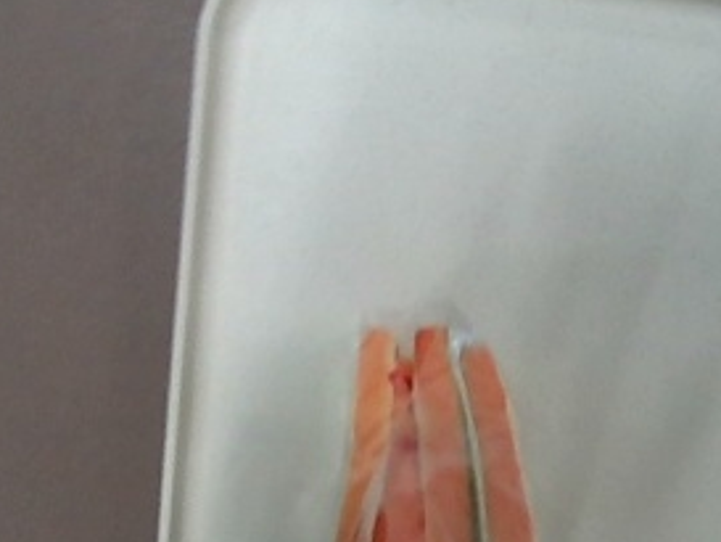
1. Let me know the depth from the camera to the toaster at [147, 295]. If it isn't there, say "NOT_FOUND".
NOT_FOUND
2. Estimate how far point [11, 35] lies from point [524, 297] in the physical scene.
Approximately 16.8cm
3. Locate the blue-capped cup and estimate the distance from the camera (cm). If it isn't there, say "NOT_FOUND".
NOT_FOUND
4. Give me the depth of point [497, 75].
Approximately 29.5cm
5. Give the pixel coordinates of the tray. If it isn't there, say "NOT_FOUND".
[656, 167]
